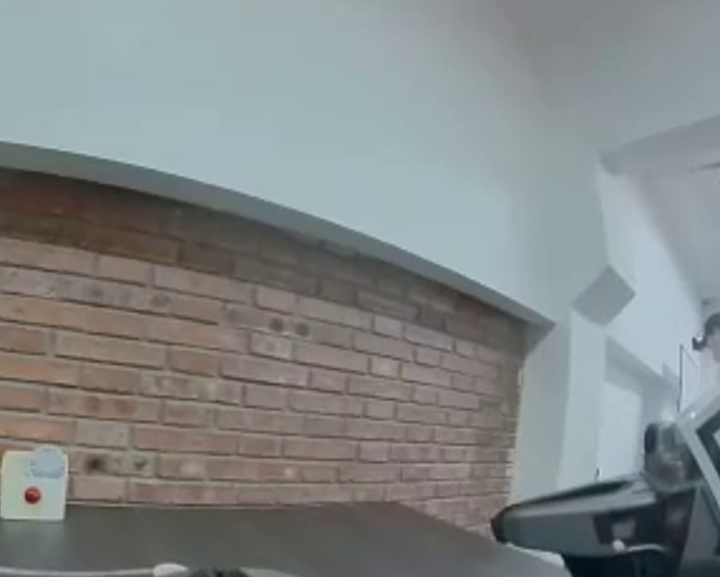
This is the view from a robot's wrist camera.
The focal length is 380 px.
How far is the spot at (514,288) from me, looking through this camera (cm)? 138.5
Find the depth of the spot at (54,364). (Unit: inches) 22.1
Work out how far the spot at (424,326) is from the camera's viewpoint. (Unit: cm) 125.5
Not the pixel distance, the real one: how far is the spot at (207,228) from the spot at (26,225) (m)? 0.400
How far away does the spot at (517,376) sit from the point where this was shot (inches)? 63.2
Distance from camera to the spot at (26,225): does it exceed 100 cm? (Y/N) N
